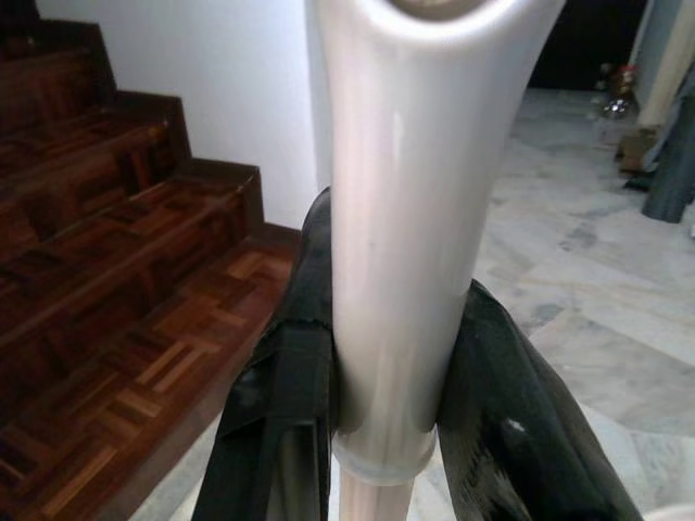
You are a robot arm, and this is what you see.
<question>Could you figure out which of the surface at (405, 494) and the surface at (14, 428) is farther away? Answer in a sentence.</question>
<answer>It's the surface at (14, 428).</answer>
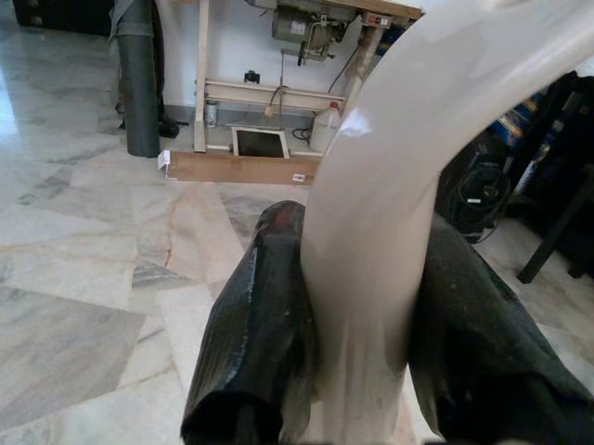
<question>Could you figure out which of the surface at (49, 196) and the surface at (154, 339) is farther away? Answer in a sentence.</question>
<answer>It's the surface at (49, 196).</answer>
